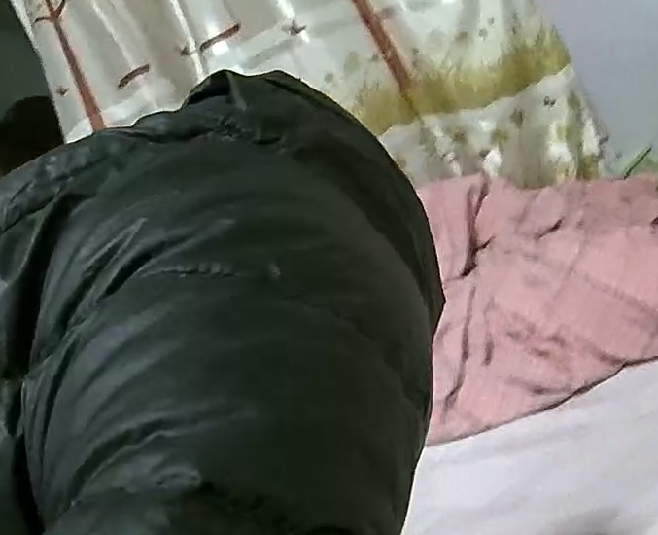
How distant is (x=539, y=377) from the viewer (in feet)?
1.962

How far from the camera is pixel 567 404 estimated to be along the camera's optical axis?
57.3 centimetres

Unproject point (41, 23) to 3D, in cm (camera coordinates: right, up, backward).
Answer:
(-67.0, 67.4, -133.4)

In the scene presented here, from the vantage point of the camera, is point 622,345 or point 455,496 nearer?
point 455,496

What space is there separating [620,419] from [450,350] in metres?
0.207

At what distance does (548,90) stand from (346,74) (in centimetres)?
44.4

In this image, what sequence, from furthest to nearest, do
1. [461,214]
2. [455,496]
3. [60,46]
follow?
[60,46] > [461,214] > [455,496]

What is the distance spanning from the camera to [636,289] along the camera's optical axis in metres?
0.596

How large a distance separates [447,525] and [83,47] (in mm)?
1297

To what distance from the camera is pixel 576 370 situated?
597 mm

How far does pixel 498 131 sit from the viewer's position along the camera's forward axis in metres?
1.236

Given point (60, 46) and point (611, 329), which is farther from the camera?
point (60, 46)

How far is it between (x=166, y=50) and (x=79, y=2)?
0.796 ft

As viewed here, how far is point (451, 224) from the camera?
2.882 ft

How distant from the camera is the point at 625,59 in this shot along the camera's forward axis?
4.031 ft

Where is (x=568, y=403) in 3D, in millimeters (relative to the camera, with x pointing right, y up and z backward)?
(250, -121, -572)

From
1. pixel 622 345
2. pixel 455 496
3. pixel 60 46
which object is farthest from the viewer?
pixel 60 46

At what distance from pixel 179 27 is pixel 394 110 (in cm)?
55.8

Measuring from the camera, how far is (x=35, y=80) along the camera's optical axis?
1647mm

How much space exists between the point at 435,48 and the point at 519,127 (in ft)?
0.772

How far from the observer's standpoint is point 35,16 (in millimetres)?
1338

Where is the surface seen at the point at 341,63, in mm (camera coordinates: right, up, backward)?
(45, 431, -1216)

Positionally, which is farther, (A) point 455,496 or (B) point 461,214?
(B) point 461,214
